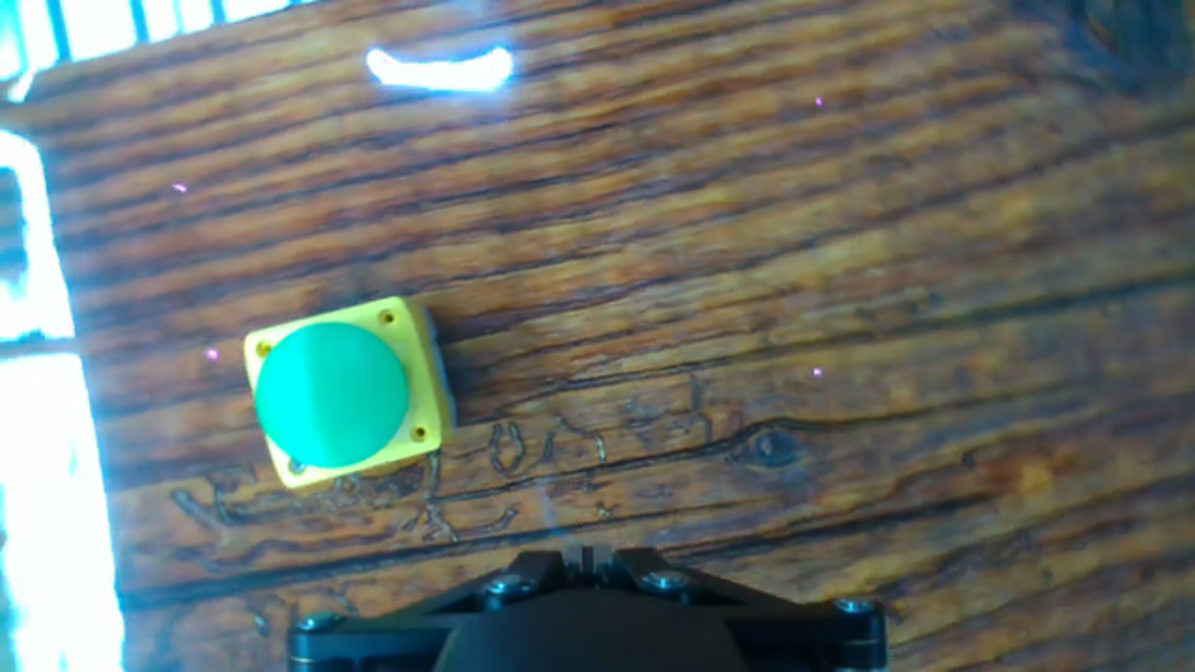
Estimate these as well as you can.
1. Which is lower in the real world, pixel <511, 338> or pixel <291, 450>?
pixel <511, 338>
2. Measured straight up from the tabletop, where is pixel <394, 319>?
6.1 cm
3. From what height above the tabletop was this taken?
43.2 cm
